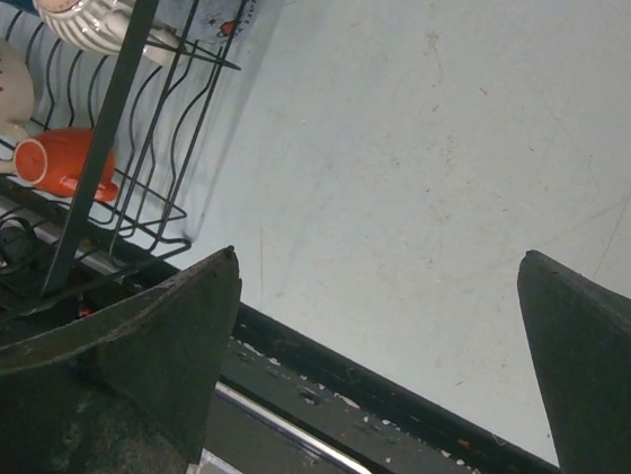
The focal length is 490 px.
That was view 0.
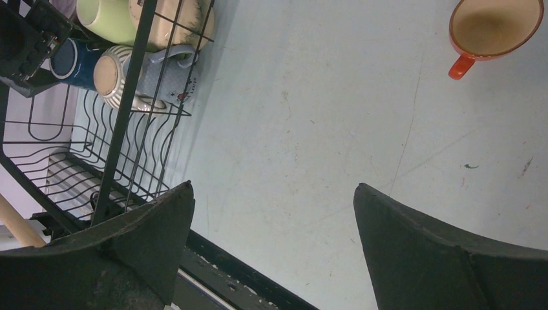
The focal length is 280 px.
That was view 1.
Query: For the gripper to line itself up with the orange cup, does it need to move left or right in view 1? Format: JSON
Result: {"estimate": "right"}
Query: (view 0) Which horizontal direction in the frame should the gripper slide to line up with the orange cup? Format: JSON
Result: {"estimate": "left"}
